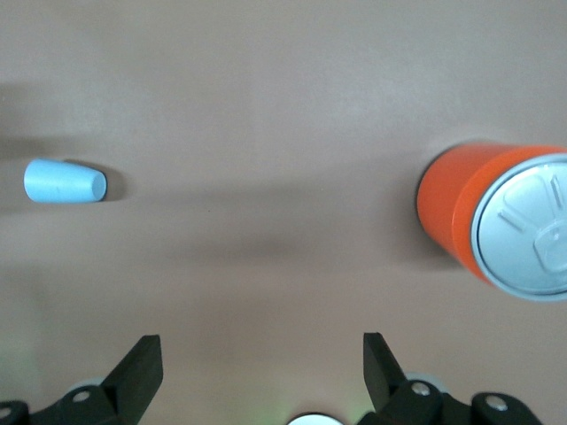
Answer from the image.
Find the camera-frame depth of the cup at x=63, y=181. About 564 millimetres.
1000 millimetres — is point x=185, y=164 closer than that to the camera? Yes.
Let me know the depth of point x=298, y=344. About 659 millimetres.
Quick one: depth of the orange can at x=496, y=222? About 377 millimetres.
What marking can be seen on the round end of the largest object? It has a raised, moulded design in the same pale colour as the rest of the round end.
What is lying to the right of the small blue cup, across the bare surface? An orange can is to the right of the small blue cup.
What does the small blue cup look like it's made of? Probably plastic
